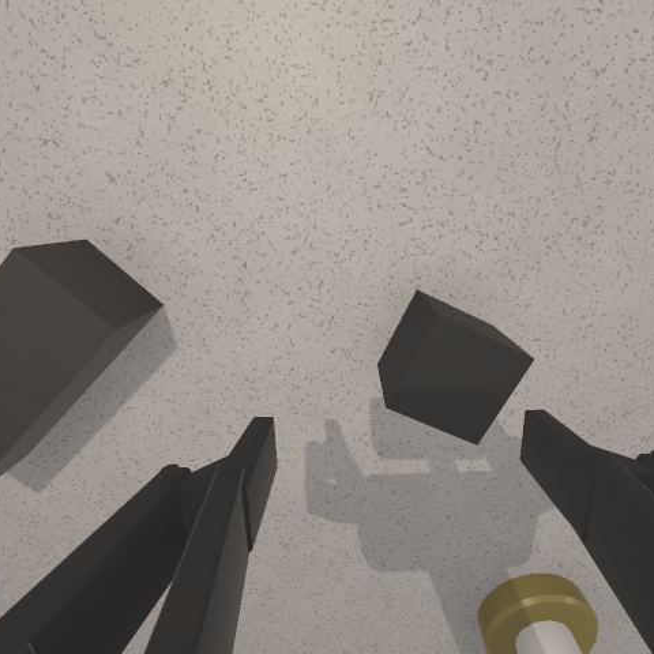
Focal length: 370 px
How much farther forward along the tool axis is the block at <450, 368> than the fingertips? In the pointing direction, the distance still to close between the jaws and the block at <450, 368> is 4.8 centimetres.
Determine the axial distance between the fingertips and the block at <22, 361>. In the pointing direction, the distance still to close between the jaws and the block at <22, 361> is 5.5 centimetres.
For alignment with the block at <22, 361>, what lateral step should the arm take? Taken left-right from the claw, the block at <22, 361> is located 17.5 centimetres to the left.
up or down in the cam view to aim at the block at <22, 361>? In the gripper's camera frame, the direction toward the block at <22, 361> is up.
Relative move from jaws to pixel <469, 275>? In gripper coordinates, the offset from the fingertips to pixel <469, 275> is 5.4 centimetres to the right, 4.7 centimetres up and 9.9 centimetres forward.
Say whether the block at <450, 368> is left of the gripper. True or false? False.
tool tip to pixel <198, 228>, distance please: The Euclidean distance from the gripper fingertips to pixel <198, 228> is 15.9 centimetres.
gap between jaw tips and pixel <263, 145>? From the fingertips, the distance to pixel <263, 145> comes to 16.2 centimetres.
